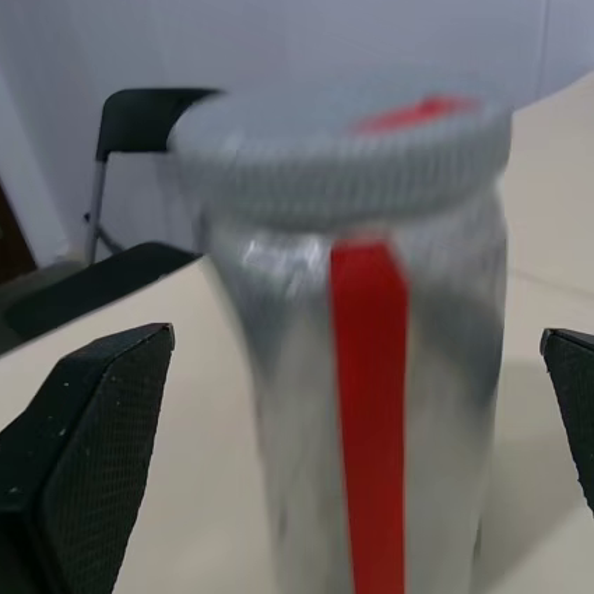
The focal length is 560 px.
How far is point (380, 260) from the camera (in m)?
0.077
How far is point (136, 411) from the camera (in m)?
0.082
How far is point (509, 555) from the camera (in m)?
0.129
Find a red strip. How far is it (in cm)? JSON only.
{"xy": [368, 281], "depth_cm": 7.7}
